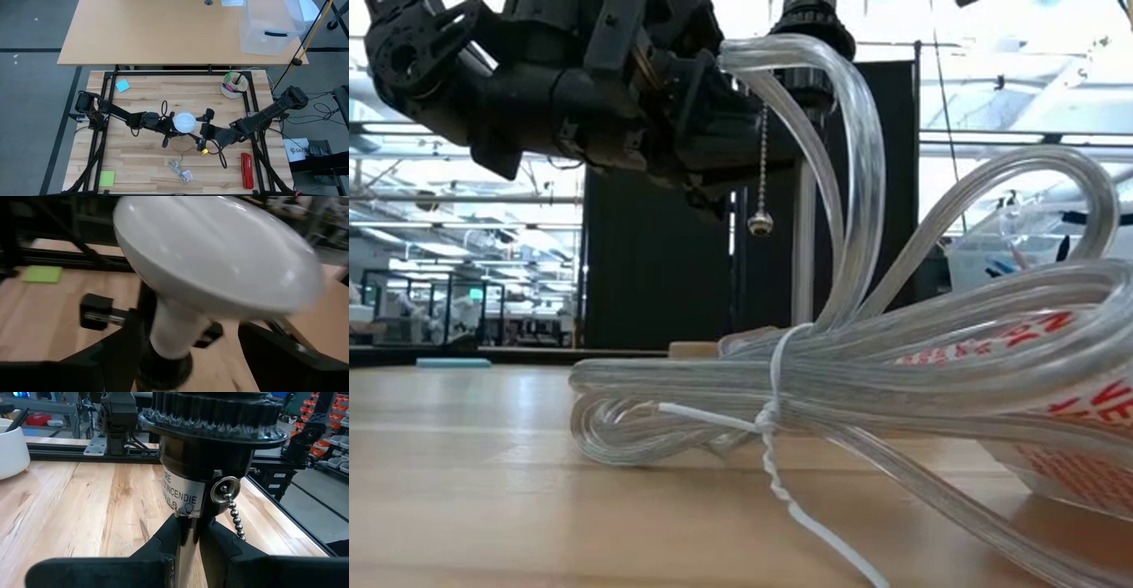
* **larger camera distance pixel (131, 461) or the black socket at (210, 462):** pixel (131, 461)
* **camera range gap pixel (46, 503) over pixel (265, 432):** 22 centimetres
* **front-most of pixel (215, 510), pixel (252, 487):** pixel (215, 510)
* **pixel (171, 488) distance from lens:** 8 centimetres
